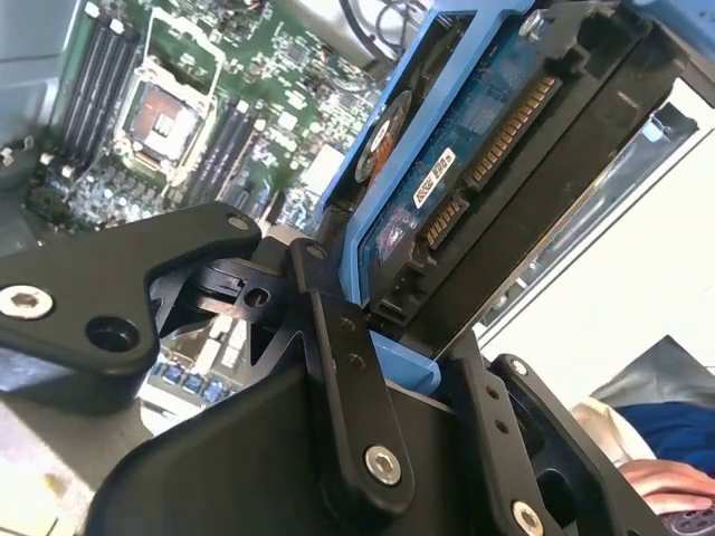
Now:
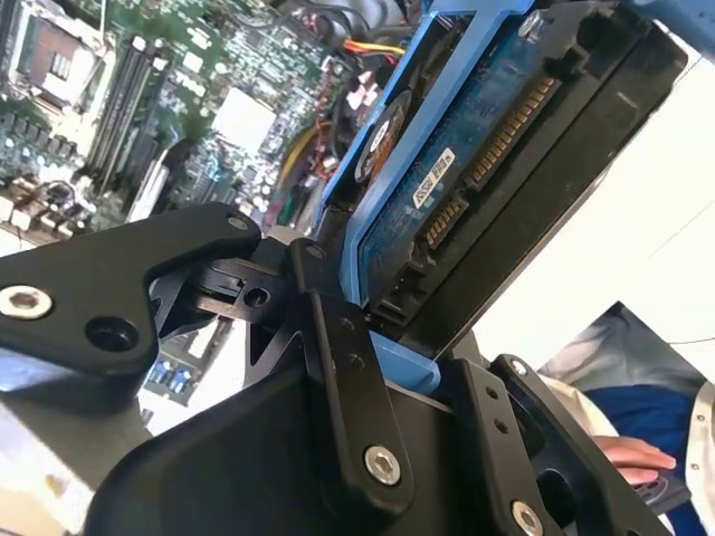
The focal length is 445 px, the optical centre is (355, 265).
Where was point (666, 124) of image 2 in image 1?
out of view
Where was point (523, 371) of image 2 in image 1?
on the gripper
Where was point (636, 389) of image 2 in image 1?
[666, 406]
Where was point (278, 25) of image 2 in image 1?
[372, 88]
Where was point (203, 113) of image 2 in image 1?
[293, 166]
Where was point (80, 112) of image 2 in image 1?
[177, 165]
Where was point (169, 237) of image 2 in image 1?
on the gripper
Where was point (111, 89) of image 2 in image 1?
[208, 145]
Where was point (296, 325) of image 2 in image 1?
on the gripper
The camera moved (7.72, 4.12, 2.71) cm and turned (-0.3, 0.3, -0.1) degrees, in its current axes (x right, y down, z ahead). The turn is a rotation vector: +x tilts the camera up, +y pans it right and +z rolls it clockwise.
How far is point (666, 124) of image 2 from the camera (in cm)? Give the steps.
Match in image 1: out of view, so can't triangulate
Depth by eye ≈ 42.3 cm
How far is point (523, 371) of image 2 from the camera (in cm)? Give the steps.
Match in image 1: it moves with the camera, so can't triangulate
Depth by eye ≈ 12.0 cm
